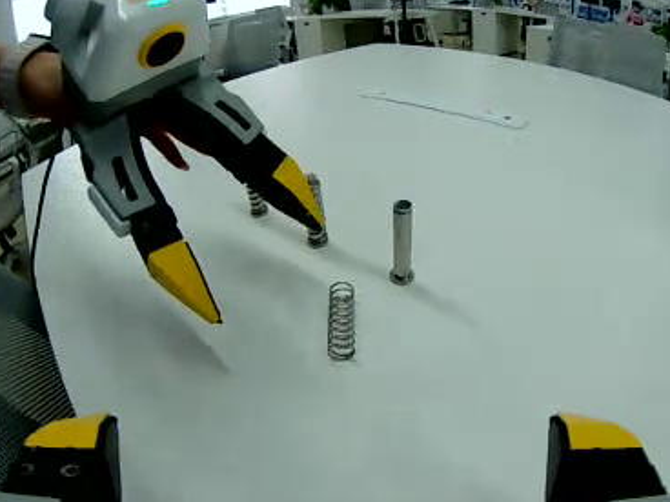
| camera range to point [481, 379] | 19.3cm |
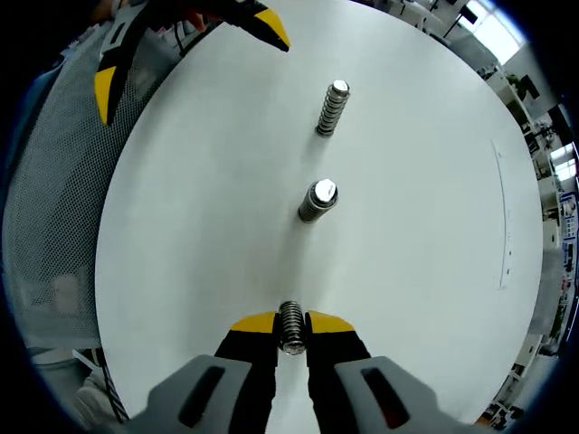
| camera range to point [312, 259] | 14.6cm |
